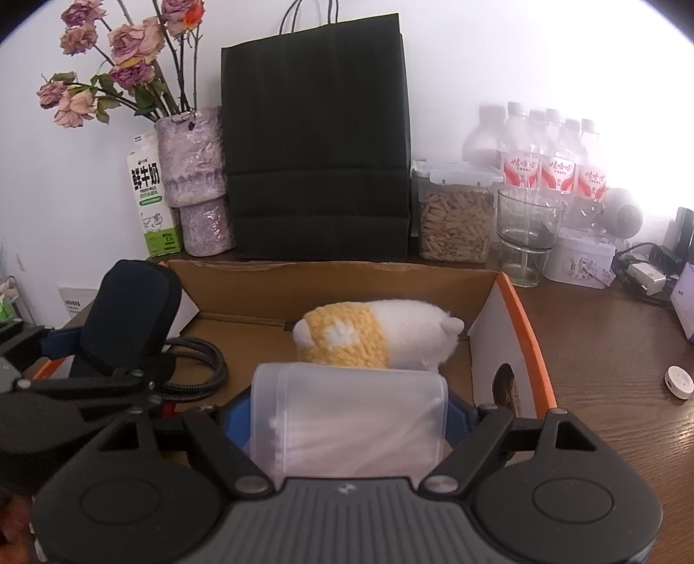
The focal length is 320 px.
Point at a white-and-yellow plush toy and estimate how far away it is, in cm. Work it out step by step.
Pixel: (386, 333)
Edge pixels: (293, 328), (458, 337)
Size in the image = √((458 − 293)² + (337 − 328)²) = 165 px
True size ≈ 12.1 cm
Distance from the camera = focal length × true size / size in the image = 320 × 12.1 / 165 = 23.5 cm
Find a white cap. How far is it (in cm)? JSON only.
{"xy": [589, 126], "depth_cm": 31.9}
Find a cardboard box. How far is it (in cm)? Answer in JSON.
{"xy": [249, 304], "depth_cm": 31.5}
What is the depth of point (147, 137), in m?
0.427
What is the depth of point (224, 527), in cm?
4.2
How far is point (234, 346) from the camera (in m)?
0.293
